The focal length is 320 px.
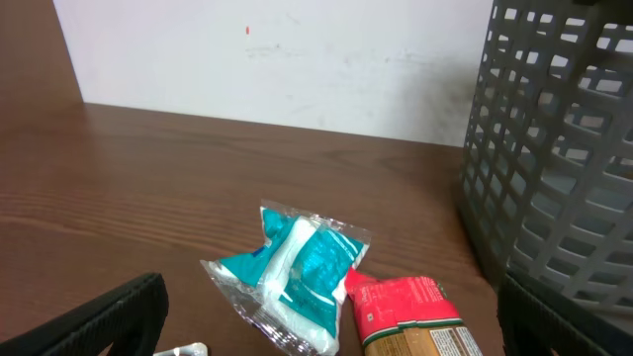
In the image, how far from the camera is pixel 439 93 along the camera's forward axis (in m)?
0.556

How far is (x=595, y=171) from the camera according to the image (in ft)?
0.665

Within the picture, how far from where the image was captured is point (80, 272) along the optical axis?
0.294 m

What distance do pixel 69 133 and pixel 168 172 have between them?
226mm

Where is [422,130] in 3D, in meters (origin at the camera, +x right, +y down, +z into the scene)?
(0.192, -0.090, 0.595)

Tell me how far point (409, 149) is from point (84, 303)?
49.9 centimetres

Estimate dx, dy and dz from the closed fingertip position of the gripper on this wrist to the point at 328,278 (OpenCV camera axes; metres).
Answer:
(0.009, 0.052, 0.181)

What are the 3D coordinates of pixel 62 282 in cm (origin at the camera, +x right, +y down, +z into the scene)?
(-22.8, 9.2, 28.3)

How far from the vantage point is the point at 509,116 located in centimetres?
28.2

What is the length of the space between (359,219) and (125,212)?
0.276 meters

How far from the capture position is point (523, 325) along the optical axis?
7.0cm

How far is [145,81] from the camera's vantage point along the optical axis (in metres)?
0.613

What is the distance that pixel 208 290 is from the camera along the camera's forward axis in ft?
0.949

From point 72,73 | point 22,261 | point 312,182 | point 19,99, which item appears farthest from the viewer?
point 72,73

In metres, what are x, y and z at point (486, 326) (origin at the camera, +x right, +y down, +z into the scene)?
(0.045, 0.040, 0.086)

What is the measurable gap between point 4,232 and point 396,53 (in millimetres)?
561

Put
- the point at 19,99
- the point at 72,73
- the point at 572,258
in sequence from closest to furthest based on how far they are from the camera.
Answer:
the point at 572,258 → the point at 19,99 → the point at 72,73

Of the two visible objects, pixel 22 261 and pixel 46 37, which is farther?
pixel 46 37

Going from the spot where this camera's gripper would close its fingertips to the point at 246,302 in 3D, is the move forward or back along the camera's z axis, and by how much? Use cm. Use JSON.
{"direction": "forward", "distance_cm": 12.4}

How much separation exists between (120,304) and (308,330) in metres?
0.166

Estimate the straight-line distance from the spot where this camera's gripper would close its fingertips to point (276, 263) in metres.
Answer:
0.151

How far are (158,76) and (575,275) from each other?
2.216 ft

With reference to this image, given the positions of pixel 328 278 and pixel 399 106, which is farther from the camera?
pixel 399 106

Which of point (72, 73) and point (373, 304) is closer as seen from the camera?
point (373, 304)

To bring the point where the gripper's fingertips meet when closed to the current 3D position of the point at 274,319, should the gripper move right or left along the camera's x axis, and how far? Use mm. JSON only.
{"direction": "left", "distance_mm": 29}

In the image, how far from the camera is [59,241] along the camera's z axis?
32.4 cm

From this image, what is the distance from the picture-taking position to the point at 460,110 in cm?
56.7
